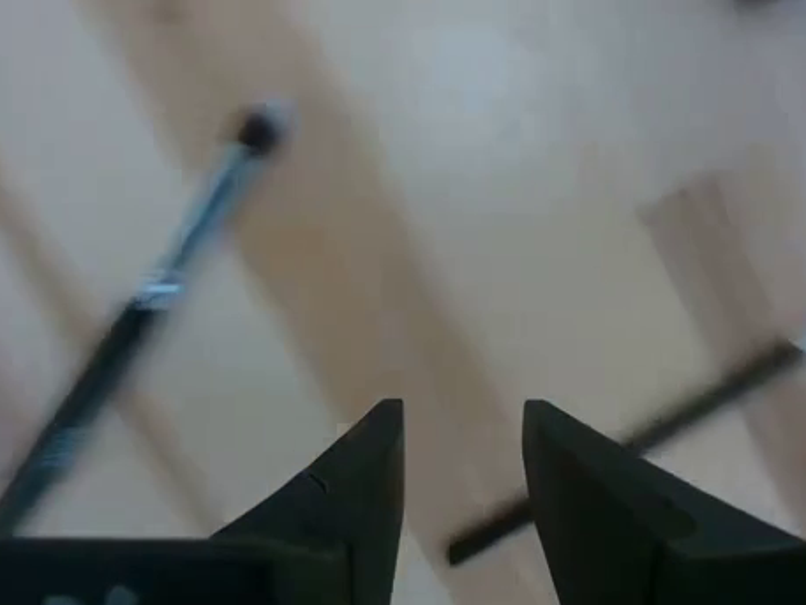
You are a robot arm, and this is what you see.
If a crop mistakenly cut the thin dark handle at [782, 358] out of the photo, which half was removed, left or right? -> right
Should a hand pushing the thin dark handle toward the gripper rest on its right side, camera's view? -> yes
